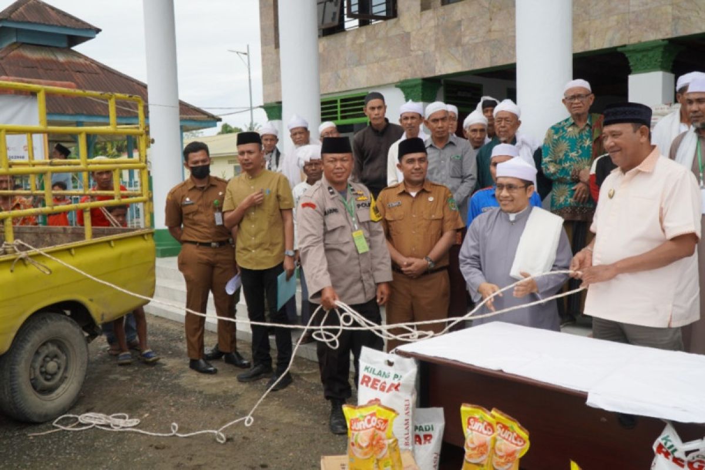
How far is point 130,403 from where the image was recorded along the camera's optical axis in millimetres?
5066

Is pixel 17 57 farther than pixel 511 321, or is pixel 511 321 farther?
pixel 17 57

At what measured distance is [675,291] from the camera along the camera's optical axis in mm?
2982

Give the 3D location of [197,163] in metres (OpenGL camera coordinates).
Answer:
(-1.33, 0.61, -5.50)

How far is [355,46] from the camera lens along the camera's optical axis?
37.7ft

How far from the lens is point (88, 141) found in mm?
13789

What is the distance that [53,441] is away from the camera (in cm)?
436

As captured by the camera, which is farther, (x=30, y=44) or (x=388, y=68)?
(x=30, y=44)

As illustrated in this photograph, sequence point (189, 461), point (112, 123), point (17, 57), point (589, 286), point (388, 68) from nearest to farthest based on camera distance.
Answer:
point (589, 286)
point (189, 461)
point (112, 123)
point (388, 68)
point (17, 57)

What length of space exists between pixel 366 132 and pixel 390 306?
223 centimetres

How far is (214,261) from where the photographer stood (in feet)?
18.3

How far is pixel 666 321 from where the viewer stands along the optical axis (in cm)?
297

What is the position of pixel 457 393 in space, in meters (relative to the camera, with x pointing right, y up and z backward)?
(0.49, -0.74, -2.99)

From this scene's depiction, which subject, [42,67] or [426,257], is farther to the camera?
[42,67]

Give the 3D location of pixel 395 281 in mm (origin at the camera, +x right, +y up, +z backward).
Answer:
(303, -323, -4492)

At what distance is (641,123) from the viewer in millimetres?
2977

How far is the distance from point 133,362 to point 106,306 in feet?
4.32

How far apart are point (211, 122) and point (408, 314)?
1195 cm

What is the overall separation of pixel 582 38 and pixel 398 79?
3.20m

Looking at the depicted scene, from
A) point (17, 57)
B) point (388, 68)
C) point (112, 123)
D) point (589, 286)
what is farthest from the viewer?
point (17, 57)

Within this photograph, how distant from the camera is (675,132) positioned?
3.99m

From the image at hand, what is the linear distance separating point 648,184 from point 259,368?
3.59 m

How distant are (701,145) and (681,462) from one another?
2.22 meters
